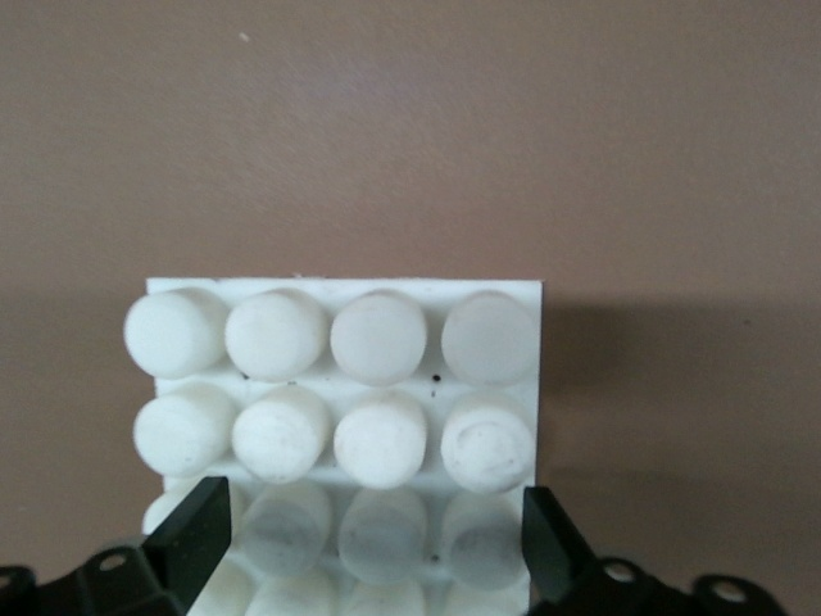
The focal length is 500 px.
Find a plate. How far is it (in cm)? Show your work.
Position in the image: (339, 339)
Edge pixels: (136, 447), (535, 447)
Size in the image = 535 - 136 = 399 px
True size ≈ 10.6 cm
Depth = focal length × true size / size in the image = 500 × 10.6 / 399 = 13.3 cm
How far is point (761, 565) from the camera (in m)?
0.159
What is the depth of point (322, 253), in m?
0.165
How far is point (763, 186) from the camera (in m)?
0.144
